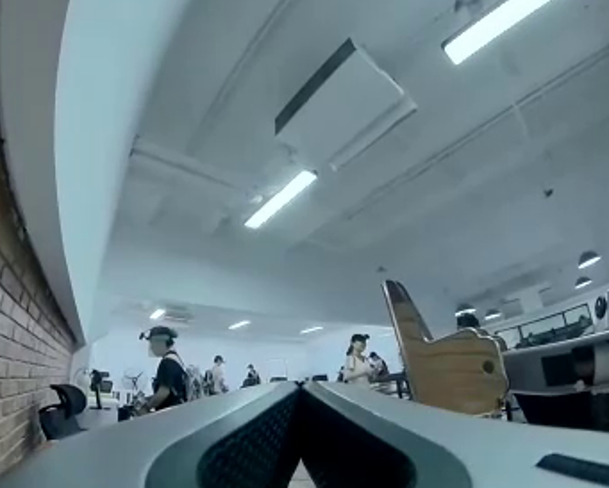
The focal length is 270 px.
Tell me the depth offset from the surface at (334, 11) to the surface at (372, 258). (Unit: metres)
3.77 m.
Which lies at the greater depth: the surface at (536, 170) or the surface at (134, 158)?
The surface at (536, 170).
How far is the surface at (372, 258) located from the surface at (188, 211), in metres?
3.58 m.
Depth to the surface at (300, 143), please. (Unit: metres)
2.20 m.
Give me the depth of the surface at (188, 211). (Unit: metres)
3.45 m.
Can you tell how far the surface at (363, 208) is from the camera, in metres?
3.94 m.
